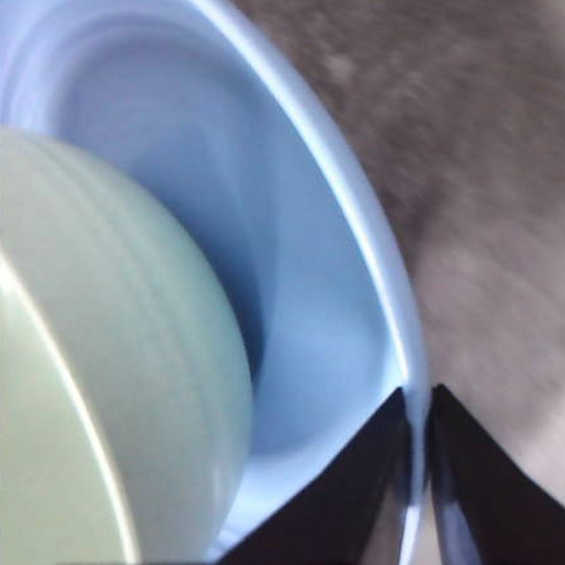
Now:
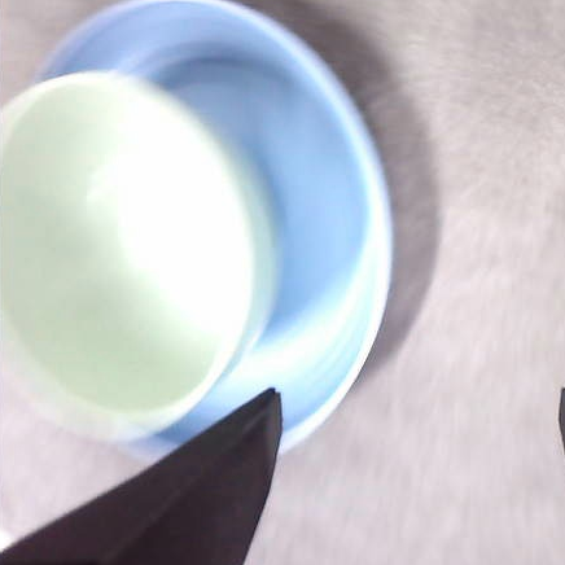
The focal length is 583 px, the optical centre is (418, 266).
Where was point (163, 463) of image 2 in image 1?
on the gripper
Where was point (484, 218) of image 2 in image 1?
out of view
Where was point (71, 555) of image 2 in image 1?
on the gripper
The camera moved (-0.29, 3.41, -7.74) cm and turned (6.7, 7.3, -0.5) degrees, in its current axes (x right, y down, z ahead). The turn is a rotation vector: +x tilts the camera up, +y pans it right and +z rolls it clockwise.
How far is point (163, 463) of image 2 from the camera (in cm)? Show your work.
Match in image 1: it moves with the camera, so can't triangulate
Depth by eye ≈ 9.1 cm
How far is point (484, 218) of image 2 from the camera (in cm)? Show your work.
Match in image 1: out of view, so can't triangulate
Depth by eye ≈ 22.4 cm
